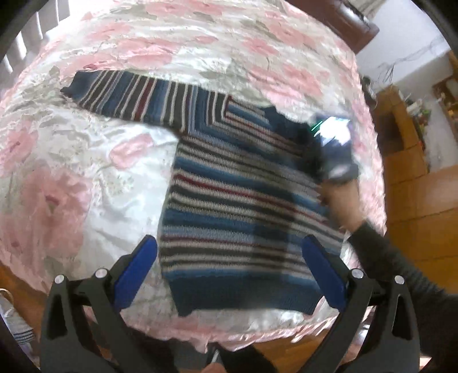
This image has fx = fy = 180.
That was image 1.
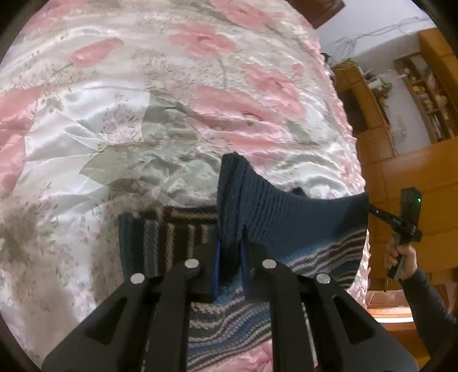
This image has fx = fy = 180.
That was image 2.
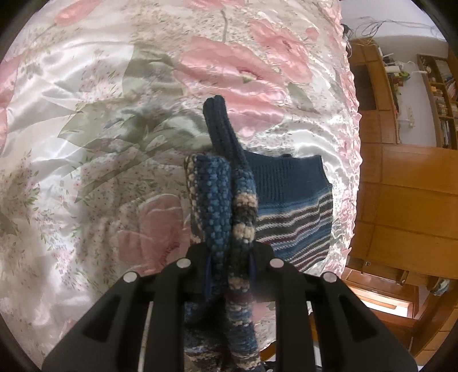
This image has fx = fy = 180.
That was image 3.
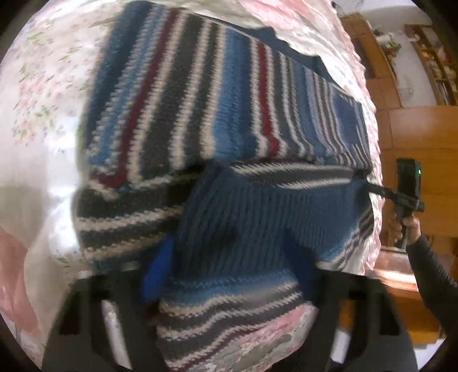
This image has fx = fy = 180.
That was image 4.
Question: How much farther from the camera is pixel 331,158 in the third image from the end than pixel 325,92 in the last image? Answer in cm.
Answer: 23.7 cm

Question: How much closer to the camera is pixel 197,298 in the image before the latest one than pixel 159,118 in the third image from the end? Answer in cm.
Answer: 14.3 cm

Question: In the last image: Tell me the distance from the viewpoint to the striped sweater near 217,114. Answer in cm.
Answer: approximately 12.4 cm

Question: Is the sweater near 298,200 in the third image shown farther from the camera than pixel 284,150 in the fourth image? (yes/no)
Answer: yes

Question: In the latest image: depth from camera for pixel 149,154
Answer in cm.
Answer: approximately 9.8 cm

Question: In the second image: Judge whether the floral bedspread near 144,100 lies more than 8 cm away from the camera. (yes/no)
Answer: yes

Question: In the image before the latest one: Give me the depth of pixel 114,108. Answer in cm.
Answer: approximately 15.5 cm

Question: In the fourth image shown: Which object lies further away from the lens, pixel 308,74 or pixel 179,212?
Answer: pixel 308,74

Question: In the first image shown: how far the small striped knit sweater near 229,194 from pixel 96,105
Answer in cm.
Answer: approximately 39.5 cm

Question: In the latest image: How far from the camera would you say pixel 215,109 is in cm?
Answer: approximately 12.3 cm

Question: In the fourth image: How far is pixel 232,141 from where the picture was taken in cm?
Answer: approximately 13.0 cm

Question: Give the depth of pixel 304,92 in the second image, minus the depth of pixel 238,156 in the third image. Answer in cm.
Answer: 34.7 cm

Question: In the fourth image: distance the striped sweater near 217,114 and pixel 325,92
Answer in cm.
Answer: approximately 21.1 cm

